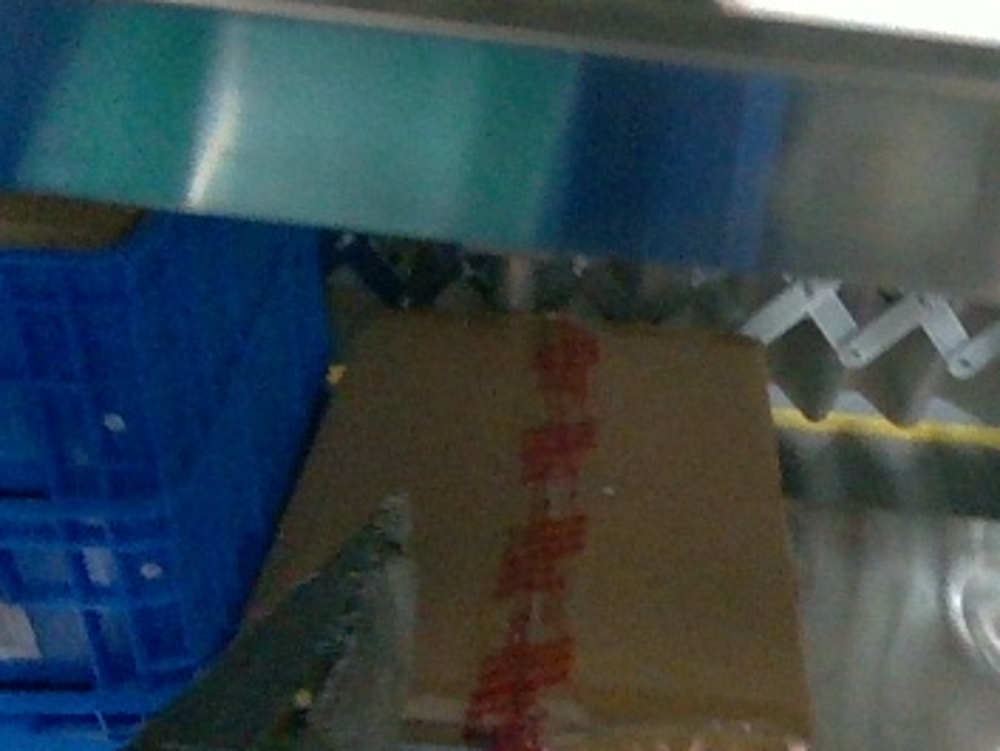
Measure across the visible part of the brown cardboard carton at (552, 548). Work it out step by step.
True size: about 41.2 cm
Edge pixels: (315, 448), (800, 654)
Size in the image = sqrt((800 - 315)^2 + (654 - 448)^2) = 527 px
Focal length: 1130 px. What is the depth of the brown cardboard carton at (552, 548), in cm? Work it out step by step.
Distance = focal length * true size / size in the image = 1130 * 41.2 / 527 = 88.3 cm
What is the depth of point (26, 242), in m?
0.58
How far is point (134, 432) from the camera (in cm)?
58.2
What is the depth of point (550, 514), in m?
0.86
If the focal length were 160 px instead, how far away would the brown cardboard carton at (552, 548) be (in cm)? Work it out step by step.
Distance = focal length * true size / size in the image = 160 * 41.2 / 527 = 12.5 cm
